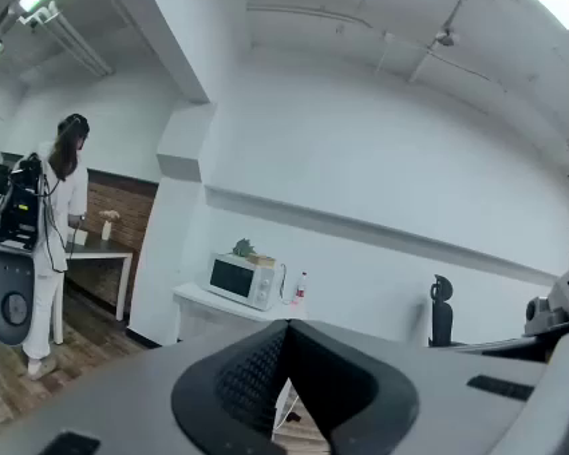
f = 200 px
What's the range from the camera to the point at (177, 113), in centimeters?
It's 144.4 cm away.

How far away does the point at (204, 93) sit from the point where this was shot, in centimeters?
The camera is 133.1 cm from the point at (204, 93).

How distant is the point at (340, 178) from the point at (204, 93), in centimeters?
My estimate is 126.7 cm.

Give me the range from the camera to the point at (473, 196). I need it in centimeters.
Roughly 143.6 cm.

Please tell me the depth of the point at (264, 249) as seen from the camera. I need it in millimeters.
I'd estimate 1626 mm.

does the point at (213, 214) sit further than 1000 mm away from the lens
yes

